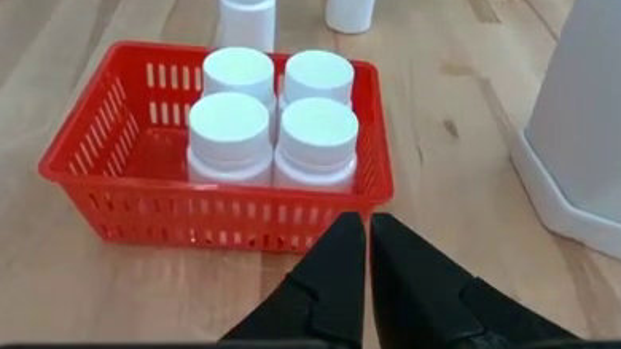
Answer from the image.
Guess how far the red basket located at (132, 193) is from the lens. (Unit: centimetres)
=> 22.7
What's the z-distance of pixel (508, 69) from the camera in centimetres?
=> 42.4
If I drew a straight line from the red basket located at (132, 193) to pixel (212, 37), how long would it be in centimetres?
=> 22.8
